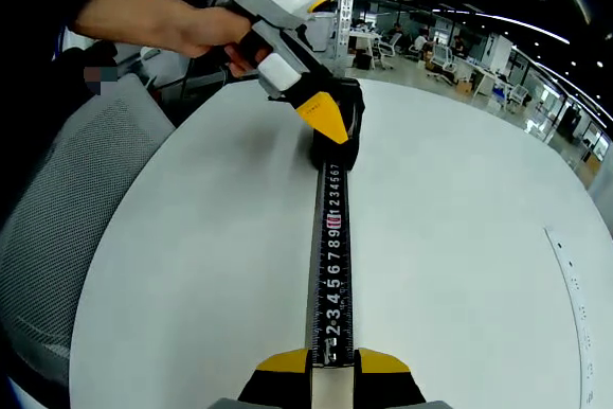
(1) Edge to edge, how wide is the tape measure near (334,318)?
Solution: Width-wise, the tape measure near (334,318) comes in at 2.3 cm.
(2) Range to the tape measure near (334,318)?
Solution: From the viewpoint of this photo, the tape measure near (334,318) is 12.2 cm away.
